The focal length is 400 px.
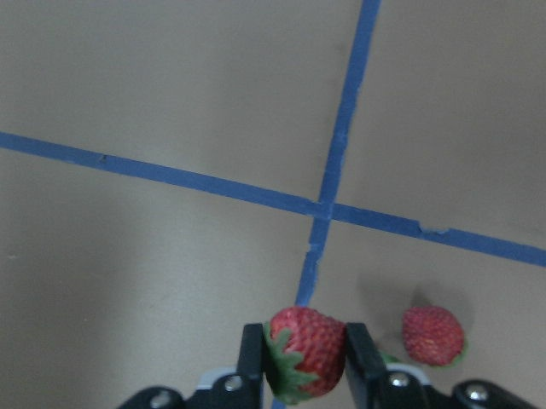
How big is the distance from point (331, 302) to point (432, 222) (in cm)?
7.4

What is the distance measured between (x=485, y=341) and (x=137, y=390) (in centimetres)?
21.2

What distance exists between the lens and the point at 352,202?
22.7 cm

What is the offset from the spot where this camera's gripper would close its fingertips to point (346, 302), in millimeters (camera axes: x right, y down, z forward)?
(30, -1, 71)

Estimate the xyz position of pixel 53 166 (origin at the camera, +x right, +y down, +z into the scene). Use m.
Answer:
(-0.137, -0.024, 0.245)

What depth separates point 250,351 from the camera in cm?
13.5

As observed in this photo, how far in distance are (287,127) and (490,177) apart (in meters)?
0.115

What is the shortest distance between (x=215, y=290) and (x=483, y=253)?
6.12 inches

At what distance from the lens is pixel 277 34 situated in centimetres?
22.4

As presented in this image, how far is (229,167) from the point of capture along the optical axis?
23.3cm

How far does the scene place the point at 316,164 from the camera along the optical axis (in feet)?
0.745

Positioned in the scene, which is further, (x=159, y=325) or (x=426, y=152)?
(x=159, y=325)

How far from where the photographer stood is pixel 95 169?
242 mm

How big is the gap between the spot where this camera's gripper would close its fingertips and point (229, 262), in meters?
0.089

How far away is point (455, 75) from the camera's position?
21.5 centimetres

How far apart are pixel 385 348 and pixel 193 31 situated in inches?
8.51

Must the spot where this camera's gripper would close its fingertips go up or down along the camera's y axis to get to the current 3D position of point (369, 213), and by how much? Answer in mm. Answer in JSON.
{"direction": "up", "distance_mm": 53}

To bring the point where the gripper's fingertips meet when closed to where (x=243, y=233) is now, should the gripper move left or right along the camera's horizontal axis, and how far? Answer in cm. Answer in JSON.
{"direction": "left", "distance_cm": 3.0}

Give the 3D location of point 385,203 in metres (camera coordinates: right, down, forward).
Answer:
(0.063, -0.002, 0.225)

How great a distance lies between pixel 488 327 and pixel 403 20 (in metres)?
0.179

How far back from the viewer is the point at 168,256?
24.1 cm

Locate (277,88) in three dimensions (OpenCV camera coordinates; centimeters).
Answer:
(0.2, -6.7, 22.6)

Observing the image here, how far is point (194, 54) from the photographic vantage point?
0.230 metres

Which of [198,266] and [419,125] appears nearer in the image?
[419,125]
